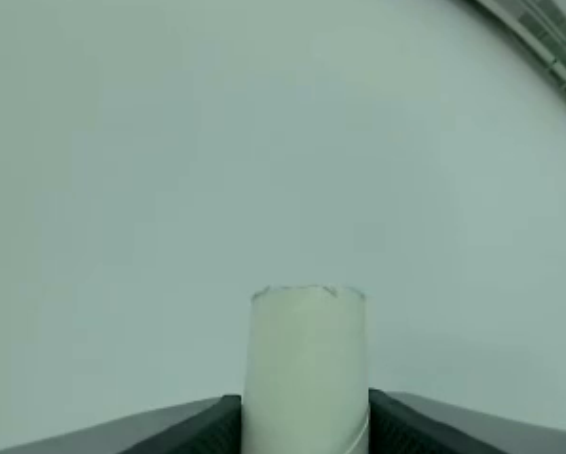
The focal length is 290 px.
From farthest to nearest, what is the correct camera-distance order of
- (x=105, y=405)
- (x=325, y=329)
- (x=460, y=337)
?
(x=460, y=337), (x=105, y=405), (x=325, y=329)

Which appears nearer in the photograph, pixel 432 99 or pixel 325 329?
pixel 325 329

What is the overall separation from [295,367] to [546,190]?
2.446 ft

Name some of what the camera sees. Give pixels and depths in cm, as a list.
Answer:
- pale cardboard tube [306, 413]: 8.7 cm

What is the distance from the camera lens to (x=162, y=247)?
215 millimetres

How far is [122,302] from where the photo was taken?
0.625 ft

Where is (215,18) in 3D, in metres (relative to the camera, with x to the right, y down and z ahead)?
(-0.092, -0.287, 0.345)

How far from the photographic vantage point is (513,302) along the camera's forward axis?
33.1cm

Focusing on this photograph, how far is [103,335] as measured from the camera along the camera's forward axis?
0.18 m

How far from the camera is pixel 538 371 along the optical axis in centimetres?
30.7

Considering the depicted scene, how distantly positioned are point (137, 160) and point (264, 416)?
0.23 m

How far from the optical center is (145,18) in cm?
30.9

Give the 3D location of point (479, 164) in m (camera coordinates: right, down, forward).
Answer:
(0.326, -0.110, 0.420)

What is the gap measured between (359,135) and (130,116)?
0.25 meters

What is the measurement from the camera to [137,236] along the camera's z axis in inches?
8.35

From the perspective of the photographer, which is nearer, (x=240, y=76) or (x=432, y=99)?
(x=240, y=76)

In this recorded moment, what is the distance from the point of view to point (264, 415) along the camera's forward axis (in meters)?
0.09

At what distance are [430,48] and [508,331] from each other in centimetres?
59.3
